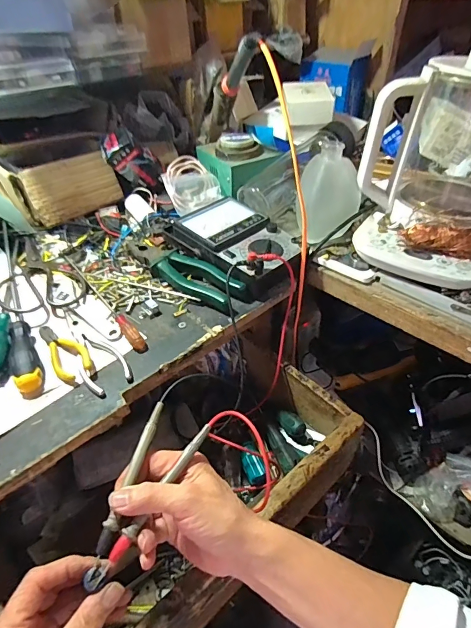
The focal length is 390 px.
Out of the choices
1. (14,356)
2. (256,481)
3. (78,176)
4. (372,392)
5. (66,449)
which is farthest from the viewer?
(372,392)

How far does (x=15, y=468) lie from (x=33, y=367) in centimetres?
10.1

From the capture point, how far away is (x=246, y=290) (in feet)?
1.602

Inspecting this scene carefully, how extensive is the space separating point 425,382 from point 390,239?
40.7 centimetres

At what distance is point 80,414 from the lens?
1.261ft

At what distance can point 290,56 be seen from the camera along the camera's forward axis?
841 millimetres

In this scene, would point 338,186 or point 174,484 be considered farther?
point 338,186

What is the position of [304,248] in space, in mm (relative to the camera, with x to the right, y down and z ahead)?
(90, -87, 516)

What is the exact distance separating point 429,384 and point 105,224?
26.44 inches

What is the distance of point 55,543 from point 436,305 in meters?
0.505

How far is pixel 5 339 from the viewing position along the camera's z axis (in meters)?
0.435

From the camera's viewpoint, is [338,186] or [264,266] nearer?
[264,266]

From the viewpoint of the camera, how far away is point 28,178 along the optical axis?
0.577 meters

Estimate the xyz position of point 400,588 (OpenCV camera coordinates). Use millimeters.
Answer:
(137, 227, 324)

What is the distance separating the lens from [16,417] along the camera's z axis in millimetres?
385

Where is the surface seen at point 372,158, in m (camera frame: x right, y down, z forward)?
(0.173, -0.196, 0.493)

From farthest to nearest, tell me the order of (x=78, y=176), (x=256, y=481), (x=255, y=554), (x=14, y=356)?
(x=78, y=176), (x=256, y=481), (x=14, y=356), (x=255, y=554)

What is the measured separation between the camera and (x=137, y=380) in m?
0.412

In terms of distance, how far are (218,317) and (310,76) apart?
73.4cm

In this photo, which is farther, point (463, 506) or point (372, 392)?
point (372, 392)

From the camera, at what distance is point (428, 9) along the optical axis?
4.844 feet

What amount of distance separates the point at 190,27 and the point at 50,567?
2.900 ft

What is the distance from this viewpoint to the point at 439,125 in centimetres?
59.8
